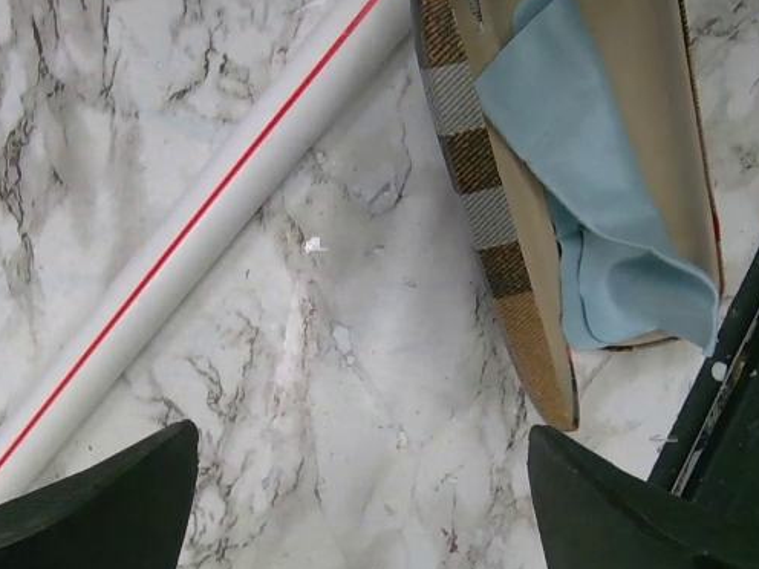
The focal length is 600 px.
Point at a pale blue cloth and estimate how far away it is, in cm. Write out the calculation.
Location: (631, 286)
Opposite edges: (509, 44), (651, 332)
Span in the image = √((651 - 509)² + (332 - 44)²) = 321 px
True span ≈ 11.6 cm
Depth = focal length · true span / span in the image = 600 · 11.6 / 321 = 21.7 cm
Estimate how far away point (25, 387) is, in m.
0.276
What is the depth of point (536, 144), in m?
0.204
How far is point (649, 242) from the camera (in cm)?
21.4
